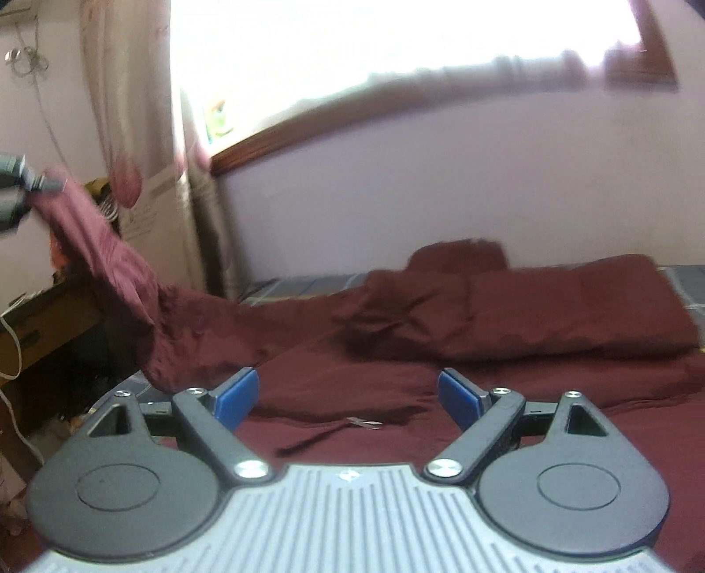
Question: How far back from the lens is the spot at pixel 111,169? Report lengths in millimeters.
Answer: 671 mm

Question: Give me the difference in range between the bed @ 308,282 and the point @ 365,423, the first being farther. Report lengths in millimeters.
Answer: 463 mm

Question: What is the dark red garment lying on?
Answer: The dark red garment is lying on a bed.

Question: How long would a straight line from the bed @ 308,282 to the point @ 365,423 be? Report lengths in millimeters.
Answer: 507 mm

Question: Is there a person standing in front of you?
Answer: No, there is no person in view.

Question: From where this photo was taken, how far away is the spot at pixel 479,146? Report lengths in millimeters.
Answer: 522 mm

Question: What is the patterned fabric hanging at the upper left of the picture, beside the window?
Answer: A curtain.

